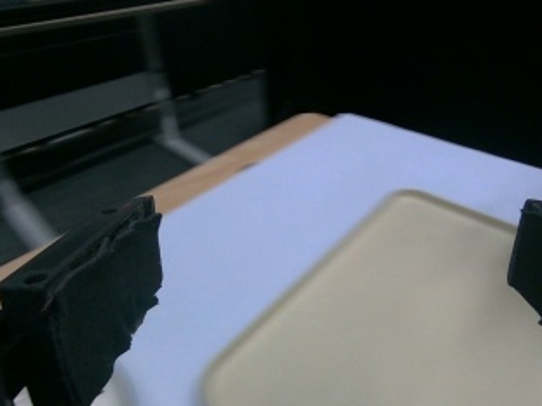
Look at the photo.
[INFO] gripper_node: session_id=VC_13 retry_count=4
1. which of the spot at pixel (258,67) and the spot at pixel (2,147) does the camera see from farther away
The spot at pixel (258,67).
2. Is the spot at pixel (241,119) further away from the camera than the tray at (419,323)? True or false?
True.
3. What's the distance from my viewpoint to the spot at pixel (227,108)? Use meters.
2.50 m.
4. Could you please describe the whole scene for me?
A beige tray with rounded corners rests on a white surface with a wooden edge. Dark gripper fingers show at the left and right sides of the view. Behind the table, the background is dark, with some pale, blurred frame-like legs and bars at the upper left.
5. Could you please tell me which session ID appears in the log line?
The session ID in the log line is VC_13.
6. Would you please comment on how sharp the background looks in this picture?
The background is blurry and out of focus.
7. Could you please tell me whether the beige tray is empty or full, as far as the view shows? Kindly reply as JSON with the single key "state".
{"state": "empty"}
